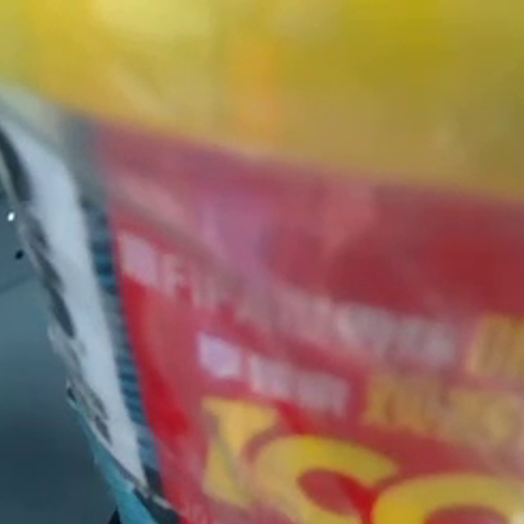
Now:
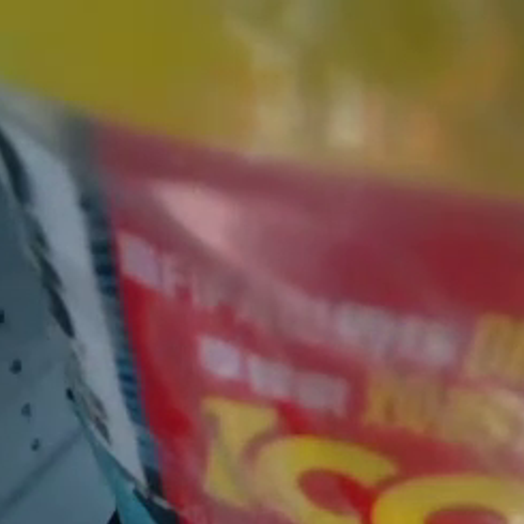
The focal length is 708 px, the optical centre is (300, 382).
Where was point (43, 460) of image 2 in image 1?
[24, 270]
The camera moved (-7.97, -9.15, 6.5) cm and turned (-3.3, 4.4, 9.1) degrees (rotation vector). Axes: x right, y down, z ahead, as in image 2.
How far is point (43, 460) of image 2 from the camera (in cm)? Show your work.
Same point in image 1: (24, 270)
Lens distortion: small
Without the rotation = (24, 270) rotated by (3.3, -4.4, -9.1) degrees = (-62, 275)
Disparity in y = 275 - 460 = -185 px
Pixels from centre = 275 - 382 = -107 px
Depth = (focal length * move down - pixels from centre * move ahead) / disparity = (708 * (-9.15) - (-107) * 6.5) / (-185) = (-6478.2 - (-695.5)) / (-185) = -5782.7 / (-185) = 31.3 cm
